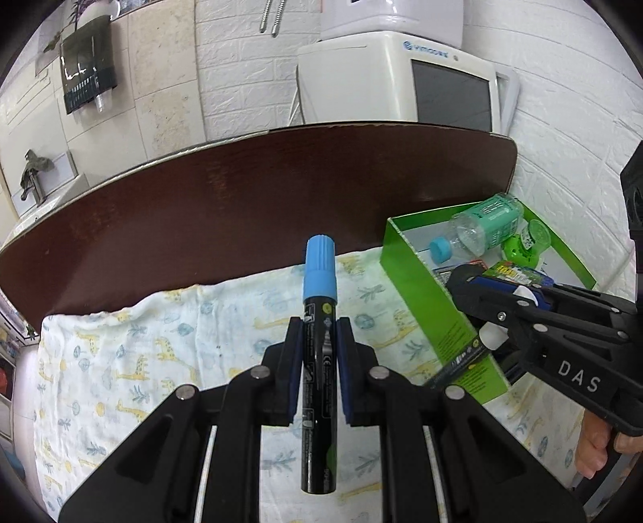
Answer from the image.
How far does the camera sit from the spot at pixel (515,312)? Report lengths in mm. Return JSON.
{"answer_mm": 87}
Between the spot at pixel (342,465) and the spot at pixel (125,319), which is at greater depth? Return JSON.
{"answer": "spot at pixel (125,319)"}
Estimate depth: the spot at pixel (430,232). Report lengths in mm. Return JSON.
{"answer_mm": 289}
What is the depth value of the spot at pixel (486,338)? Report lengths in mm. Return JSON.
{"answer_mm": 126}
